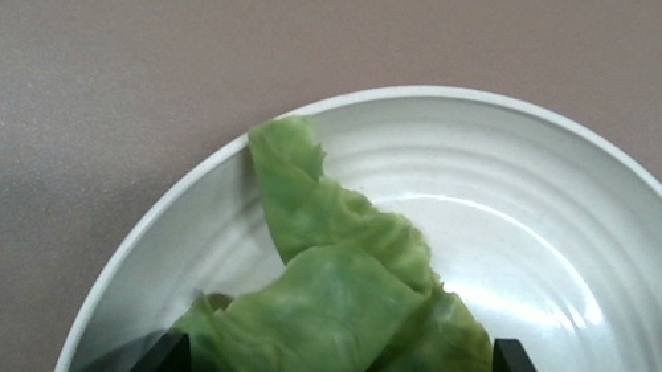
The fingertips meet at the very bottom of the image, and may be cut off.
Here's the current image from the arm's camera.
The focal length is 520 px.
end effector tip to the lettuce located at (346, 371) distance	3cm
